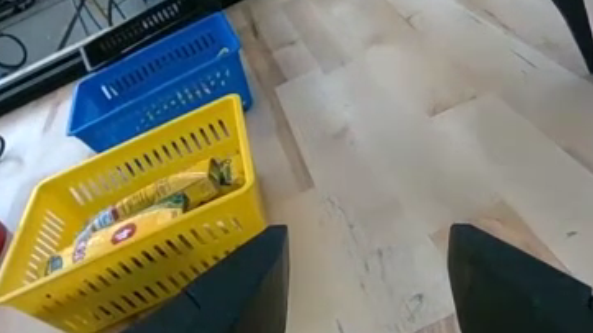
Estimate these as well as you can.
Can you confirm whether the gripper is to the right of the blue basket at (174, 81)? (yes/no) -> yes
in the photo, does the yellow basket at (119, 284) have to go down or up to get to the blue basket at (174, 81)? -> up
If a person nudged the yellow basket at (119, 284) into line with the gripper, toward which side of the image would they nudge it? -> right
